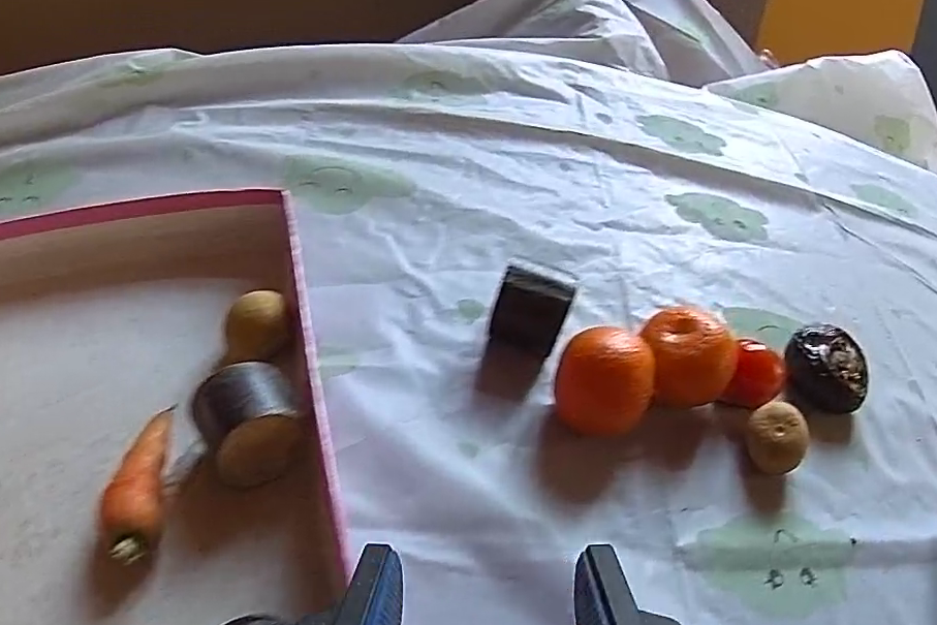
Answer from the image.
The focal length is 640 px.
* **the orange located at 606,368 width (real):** 3.4 centimetres
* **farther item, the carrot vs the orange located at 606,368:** the orange
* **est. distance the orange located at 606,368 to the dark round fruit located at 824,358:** 11.6 centimetres
